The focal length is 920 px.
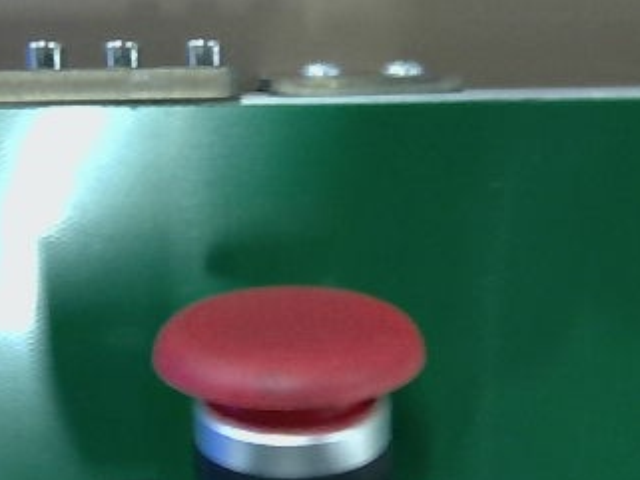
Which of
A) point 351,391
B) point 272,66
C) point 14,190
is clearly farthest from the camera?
point 272,66

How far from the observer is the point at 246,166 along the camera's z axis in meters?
0.162

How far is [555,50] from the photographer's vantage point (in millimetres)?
232

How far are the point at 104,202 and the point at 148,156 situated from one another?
0.037 feet

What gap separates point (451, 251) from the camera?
6.66 inches

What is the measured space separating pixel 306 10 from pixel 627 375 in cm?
11.0

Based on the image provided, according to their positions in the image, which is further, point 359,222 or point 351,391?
point 359,222

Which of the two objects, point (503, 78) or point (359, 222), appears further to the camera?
point (503, 78)

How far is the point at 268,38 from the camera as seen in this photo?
225mm

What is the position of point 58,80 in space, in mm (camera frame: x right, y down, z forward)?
(-45, -27, 155)

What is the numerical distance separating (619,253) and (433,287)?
3.4 centimetres

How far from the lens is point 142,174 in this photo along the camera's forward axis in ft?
0.525

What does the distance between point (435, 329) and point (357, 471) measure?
0.042 metres

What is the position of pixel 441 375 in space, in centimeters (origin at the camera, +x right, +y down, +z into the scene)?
(2.2, 2.5, 17.4)

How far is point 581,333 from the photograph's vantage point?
175 millimetres

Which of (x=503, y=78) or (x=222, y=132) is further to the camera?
(x=503, y=78)

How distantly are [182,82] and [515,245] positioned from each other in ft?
0.217

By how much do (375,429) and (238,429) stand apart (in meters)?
0.021

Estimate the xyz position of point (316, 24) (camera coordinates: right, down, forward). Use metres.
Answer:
(-0.001, -0.053, 0.225)

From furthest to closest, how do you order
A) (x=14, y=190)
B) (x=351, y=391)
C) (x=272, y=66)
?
(x=272, y=66) → (x=14, y=190) → (x=351, y=391)

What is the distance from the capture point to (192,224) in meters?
0.163

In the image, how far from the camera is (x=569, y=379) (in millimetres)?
177

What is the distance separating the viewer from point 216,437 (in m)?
0.138
